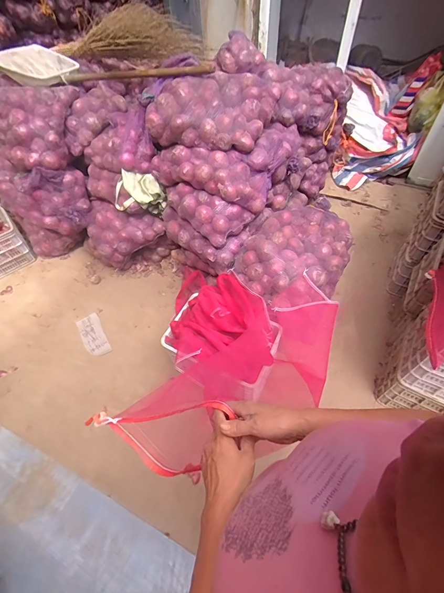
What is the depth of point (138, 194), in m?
1.63
